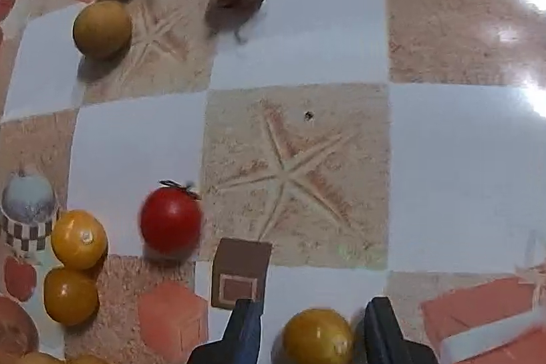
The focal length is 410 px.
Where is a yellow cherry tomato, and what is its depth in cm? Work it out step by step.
Location: (319, 342)
Edges: (281, 343), (353, 343)
Size in the image = 353 − 281 = 72 px
True size ≈ 2.2 cm
Distance from the camera = focal length × true size ÷ size in the image = 410 × 2.2 ÷ 72 = 12.5 cm
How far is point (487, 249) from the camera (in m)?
0.124
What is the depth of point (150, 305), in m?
0.143
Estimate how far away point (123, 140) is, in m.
0.153
